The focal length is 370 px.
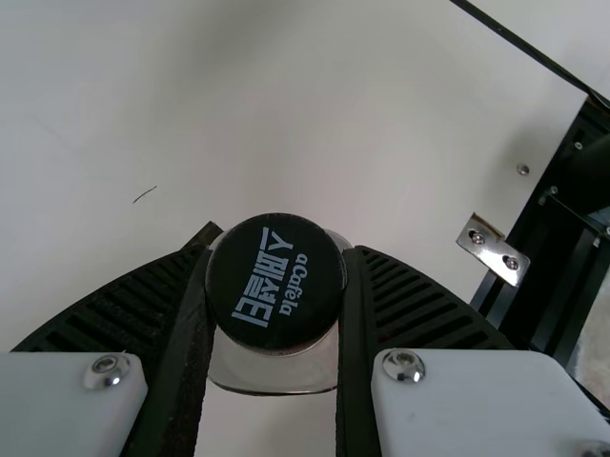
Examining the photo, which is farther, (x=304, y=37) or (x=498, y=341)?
(x=304, y=37)

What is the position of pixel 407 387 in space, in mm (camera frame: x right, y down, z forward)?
(18, 29, 64)

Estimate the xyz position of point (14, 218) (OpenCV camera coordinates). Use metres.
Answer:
(-0.228, -0.003, 0.289)

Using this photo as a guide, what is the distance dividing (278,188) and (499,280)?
222mm

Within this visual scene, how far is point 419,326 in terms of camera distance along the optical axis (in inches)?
3.38

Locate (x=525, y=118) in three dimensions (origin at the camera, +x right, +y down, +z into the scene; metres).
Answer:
(0.241, -0.114, 0.403)

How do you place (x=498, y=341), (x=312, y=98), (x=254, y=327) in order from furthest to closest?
(x=312, y=98), (x=254, y=327), (x=498, y=341)

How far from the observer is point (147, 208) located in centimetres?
30.8

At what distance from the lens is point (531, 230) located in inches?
14.43

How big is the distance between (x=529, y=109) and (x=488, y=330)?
1.358 ft

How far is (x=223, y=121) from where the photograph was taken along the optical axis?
1.124 feet

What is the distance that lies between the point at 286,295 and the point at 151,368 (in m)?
0.040

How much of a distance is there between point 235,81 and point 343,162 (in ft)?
0.427

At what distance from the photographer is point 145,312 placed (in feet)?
0.295

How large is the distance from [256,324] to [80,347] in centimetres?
4.1

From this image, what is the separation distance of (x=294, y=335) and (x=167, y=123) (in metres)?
0.289

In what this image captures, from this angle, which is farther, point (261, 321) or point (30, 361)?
point (261, 321)

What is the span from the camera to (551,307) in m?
0.345

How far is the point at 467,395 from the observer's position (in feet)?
0.205

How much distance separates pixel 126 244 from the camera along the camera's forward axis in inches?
11.69

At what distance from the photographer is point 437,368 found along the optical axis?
0.067m

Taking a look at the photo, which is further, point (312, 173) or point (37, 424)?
point (312, 173)

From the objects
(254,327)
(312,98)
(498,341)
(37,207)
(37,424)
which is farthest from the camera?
(312,98)
